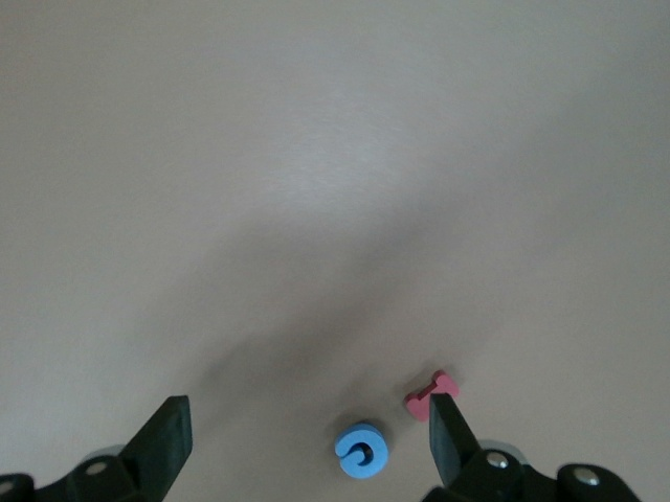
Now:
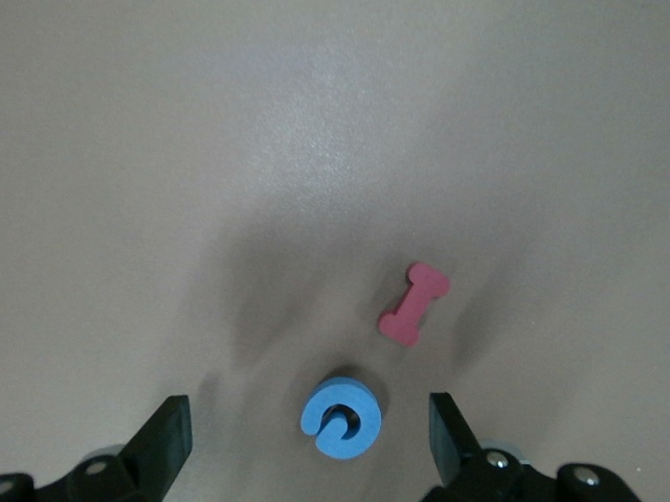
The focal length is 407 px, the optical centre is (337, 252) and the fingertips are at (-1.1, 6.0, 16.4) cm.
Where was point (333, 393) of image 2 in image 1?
[361, 434]
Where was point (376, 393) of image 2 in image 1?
[387, 439]
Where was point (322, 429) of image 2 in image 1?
[347, 455]
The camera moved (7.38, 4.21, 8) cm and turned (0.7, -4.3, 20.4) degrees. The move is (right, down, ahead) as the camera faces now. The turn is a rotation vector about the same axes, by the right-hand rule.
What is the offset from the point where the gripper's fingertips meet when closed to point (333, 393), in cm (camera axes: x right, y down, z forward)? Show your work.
In image 1: (361, 434)
Lens distortion: small
Corrected for the turn = (361, 434) rotated by (-0.7, 4.3, -20.4) degrees = (456, 417)
Parallax in x = 456 - 333 = 123 px
Pixels from centre = 456 - 337 = 119 px
Depth = (focal length * move right - pixels from centre * move ahead) / parallax = (407 * 7.38 - 119 * 8) / 123 = (3003.66 - 952) / 123 = 2051.66 / 123 = 16.7 cm
Right of the camera = (x - centre x) * depth / focal length = (333 - 337) * 16.7 / 407 = -0.2 cm
Down from the camera = (y - centre y) * depth / focal length = (393 - 252) * 16.7 / 407 = 5.8 cm
Offset = (right, down, depth) - fingertips = (-0.2, 5.8, 16.7) - (-1.1, 6.0, 16.4) = (0.9, -0.2, 0.3) cm
Would the fingertips close on that exact spot? yes
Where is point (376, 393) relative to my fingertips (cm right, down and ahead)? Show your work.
In image 1: (387, 439)
Lens distortion: small
Corrected for the turn = (387, 439) rotated by (-0.7, 4.3, -20.4) degrees = (483, 413)
Parallax in x = 483 - 376 = 107 px
Pixels from centre = 483 - 337 = 146 px
Depth = (focal length * move right - pixels from centre * move ahead) / parallax = (407 * 7.38 - 146 * 8) / 107 = (3003.66 - 1168) / 107 = 1835.66 / 107 = 17.2 cm
Right of the camera = (x - centre x) * depth / focal length = (376 - 337) * 17.2 / 407 = 1.6 cm
Down from the camera = (y - centre y) * depth / focal length = (393 - 252) * 17.2 / 407 = 6.0 cm
Offset = (right, down, depth) - fingertips = (1.6, 6.0, 17.2) - (-1.1, 6.0, 16.4) = (2.7, 0.0, 0.8) cm
Would the fingertips close on that exact spot? maybe
